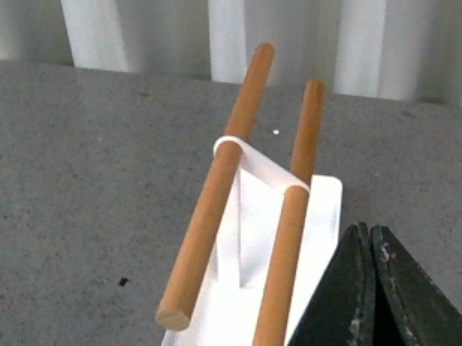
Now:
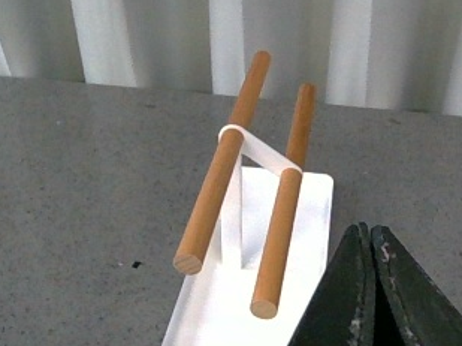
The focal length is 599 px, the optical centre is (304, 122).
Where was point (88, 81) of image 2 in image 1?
[77, 65]
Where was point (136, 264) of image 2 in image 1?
[123, 281]
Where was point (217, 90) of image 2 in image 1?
[216, 77]
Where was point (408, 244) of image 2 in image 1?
[425, 260]
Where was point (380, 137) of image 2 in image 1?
[393, 132]
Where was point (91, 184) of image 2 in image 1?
[76, 186]
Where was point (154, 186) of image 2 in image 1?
[145, 188]
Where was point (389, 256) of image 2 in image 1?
on the gripper
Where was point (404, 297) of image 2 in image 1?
on the gripper
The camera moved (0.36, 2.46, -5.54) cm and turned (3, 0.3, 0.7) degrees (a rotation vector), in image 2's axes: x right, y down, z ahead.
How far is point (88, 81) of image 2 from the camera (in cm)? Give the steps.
In image 1: (77, 65)
Lens distortion: small
With the camera's turn undone = (77, 65) rotated by (-3, -0.3, -0.7) degrees = (74, 99)
Disparity in y = 99 - 81 = 18 px
Pixels from centre = 99 - 122 = -23 px
Depth = (focal length · move down - pixels from centre · move ahead) / disparity = (599 · 2.46 - (-23) · (-5.54)) / 18 = (1473.54 - 127.42) / 18 = 1346.12 / 18 = 74.8 cm
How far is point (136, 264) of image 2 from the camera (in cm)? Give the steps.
In image 1: (123, 281)
Lens distortion: small
With the camera's turn undone = (123, 281) rotated by (-3, -0.3, -0.7) degrees = (119, 318)
Disparity in y = 318 - 264 = 54 px
Pixels from centre = 318 - 122 = 196 px
Depth = (focal length · move down - pixels from centre · move ahead) / disparity = (599 · 2.46 - 196 · (-5.54)) / 54 = (1473.54 - (-1085.84)) / 54 = 2559.38 / 54 = 47.4 cm
